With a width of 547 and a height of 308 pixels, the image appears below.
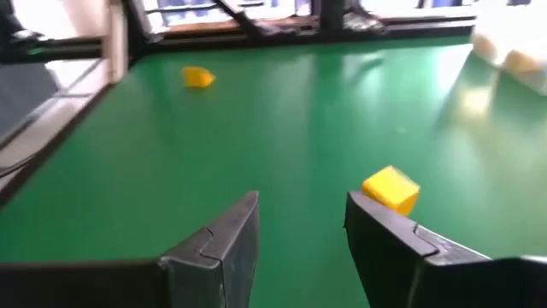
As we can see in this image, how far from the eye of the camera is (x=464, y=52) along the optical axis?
447 mm

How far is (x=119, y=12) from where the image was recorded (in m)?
0.450

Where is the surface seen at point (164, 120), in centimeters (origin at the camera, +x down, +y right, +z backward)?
(-4.2, -14.3, -34.3)

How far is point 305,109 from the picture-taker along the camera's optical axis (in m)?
0.343

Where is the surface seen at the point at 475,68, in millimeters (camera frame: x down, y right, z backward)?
(-125, 287, -404)

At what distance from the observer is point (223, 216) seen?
82 mm

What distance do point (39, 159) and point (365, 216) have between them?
356 mm

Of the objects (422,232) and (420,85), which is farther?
(420,85)

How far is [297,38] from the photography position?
0.504 metres

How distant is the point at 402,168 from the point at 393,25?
0.372 m

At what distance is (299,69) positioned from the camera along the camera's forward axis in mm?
430

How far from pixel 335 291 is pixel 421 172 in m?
0.140

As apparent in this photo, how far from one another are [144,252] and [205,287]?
187 mm

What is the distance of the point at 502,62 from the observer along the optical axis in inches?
15.31

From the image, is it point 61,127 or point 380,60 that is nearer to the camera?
point 61,127

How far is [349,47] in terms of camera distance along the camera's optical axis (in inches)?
19.27

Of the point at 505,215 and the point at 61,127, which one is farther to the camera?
the point at 61,127
